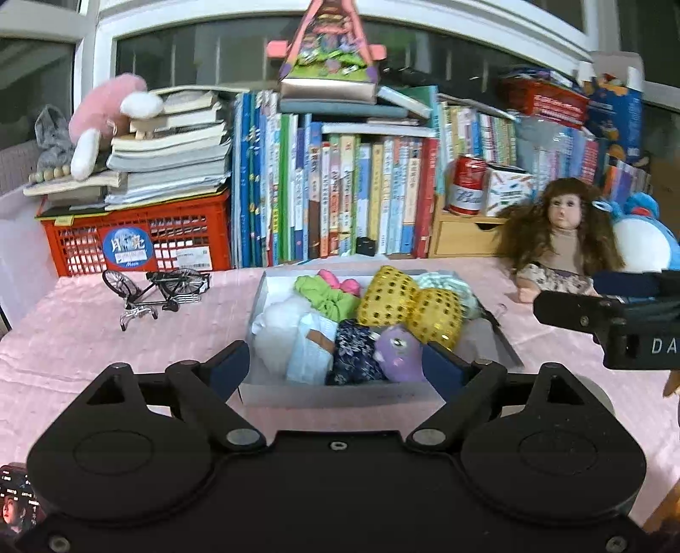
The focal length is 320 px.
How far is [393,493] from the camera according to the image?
0.04 m

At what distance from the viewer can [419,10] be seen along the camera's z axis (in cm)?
52.6

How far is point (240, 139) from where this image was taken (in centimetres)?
44.4

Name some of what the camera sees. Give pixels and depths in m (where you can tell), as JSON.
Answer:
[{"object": "pink cloth", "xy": [68, 332]}, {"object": "red crate", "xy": [140, 243], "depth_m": 0.461}]

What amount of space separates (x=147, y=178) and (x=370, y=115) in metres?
0.38

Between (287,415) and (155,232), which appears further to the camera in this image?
(155,232)

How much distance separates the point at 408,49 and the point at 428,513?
848mm

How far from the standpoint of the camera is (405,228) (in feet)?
1.99

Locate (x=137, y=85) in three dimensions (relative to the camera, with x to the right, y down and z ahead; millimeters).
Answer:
(-333, -301, 382)

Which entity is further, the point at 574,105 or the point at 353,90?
the point at 574,105

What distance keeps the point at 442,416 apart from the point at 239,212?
1.595ft

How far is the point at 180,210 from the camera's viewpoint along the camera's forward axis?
44.7 centimetres

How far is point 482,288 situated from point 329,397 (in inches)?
13.79

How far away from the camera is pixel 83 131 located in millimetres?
343

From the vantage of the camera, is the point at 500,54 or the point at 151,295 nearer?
the point at 151,295

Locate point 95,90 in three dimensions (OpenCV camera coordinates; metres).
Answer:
(-0.394, -0.286, 0.337)

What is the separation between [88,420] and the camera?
51 mm

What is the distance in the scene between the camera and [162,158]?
0.40 metres
